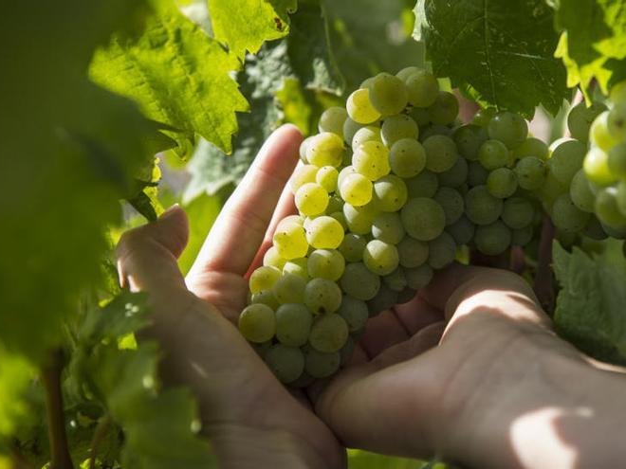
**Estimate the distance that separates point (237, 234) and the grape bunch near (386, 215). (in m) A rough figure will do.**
Roughly 0.09 m.

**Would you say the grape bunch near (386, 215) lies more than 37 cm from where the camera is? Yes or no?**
Yes

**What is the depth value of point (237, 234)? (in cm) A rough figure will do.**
It's roughly 65 cm from the lens.

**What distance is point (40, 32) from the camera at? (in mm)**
About 449 mm.

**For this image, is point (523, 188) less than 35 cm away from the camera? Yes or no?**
No

